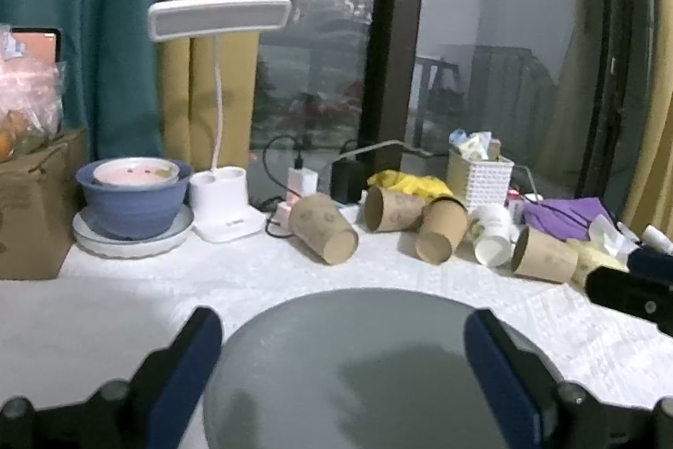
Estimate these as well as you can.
Q: Estimate where the brown cup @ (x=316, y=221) is relative to the camera in 3D, returning x, y, z in centimeters with axes x right, y down, z forward.
A: (-3.0, 0.7, 48.9)
